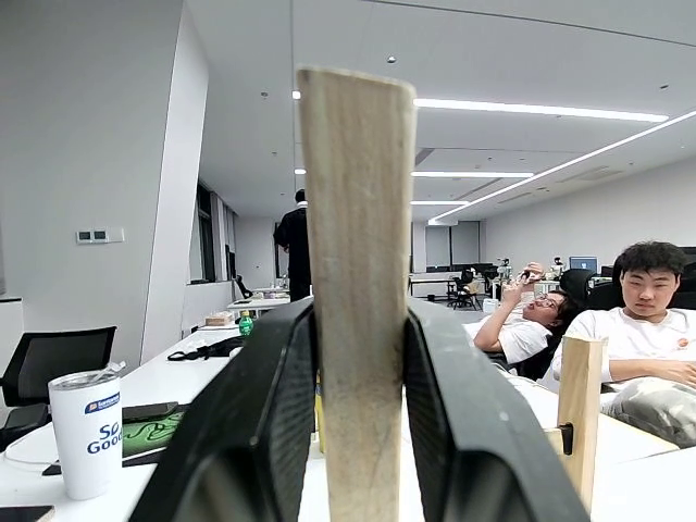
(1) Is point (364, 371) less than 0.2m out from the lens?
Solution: yes
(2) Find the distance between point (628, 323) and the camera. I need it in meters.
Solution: roughly 1.188m
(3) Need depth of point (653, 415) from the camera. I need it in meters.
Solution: roughly 0.719m
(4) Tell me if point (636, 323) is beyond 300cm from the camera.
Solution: no
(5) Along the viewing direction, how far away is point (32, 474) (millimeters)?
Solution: roughly 529mm
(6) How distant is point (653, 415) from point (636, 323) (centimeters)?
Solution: roughly 59.4cm
